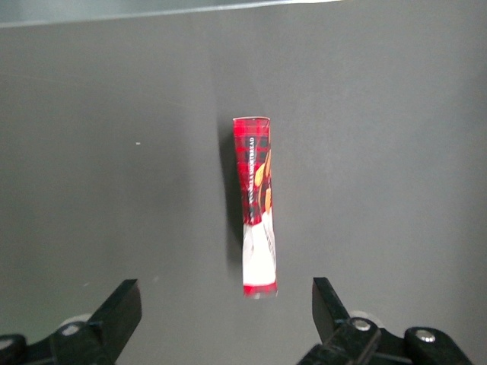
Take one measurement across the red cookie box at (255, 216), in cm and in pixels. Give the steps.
True size ≈ 21.4 cm
Edge pixels: (251, 117), (259, 297)
Size in pixels = sqrt((259 - 251)^2 + (297 - 117)^2) = 180 px
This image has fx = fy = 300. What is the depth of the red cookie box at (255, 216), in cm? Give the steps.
Depth = focal length * true size / size in pixels = 300 * 21.4 / 180 = 35.7 cm
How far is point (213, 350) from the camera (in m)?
0.477
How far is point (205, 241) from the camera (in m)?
0.454
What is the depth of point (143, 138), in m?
0.437
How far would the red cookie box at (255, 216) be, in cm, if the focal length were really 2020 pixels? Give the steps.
Depth = focal length * true size / size in pixels = 2020 * 21.4 / 180 = 240.2 cm
